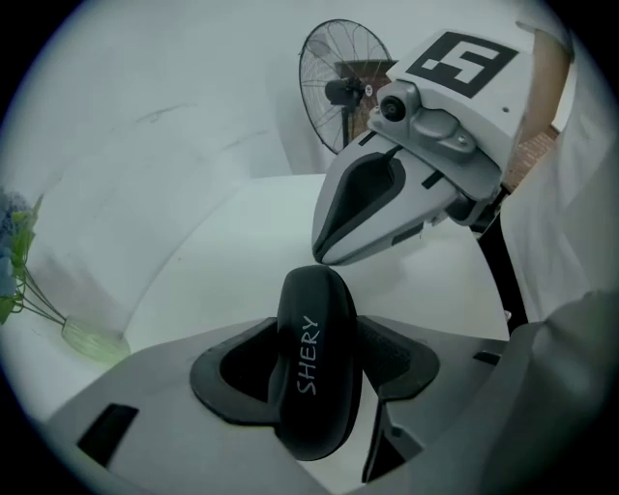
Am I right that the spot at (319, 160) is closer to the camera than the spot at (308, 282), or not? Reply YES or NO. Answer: NO
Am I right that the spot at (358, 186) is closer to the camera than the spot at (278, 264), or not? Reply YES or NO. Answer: YES
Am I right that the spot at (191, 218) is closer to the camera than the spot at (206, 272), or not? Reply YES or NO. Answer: NO
